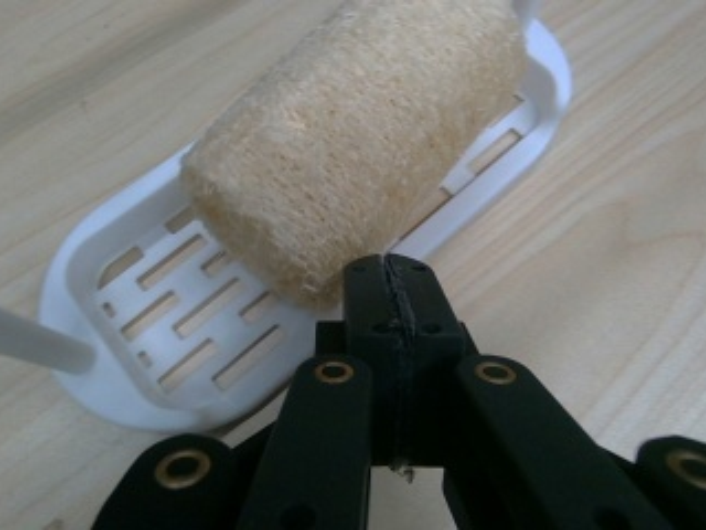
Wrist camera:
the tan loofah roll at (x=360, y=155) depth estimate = 10.3 cm.
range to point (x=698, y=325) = 13.2 cm.
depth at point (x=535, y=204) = 14.5 cm.
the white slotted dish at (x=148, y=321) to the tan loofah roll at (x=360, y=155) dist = 7.4 cm.
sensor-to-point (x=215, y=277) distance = 13.4 cm.
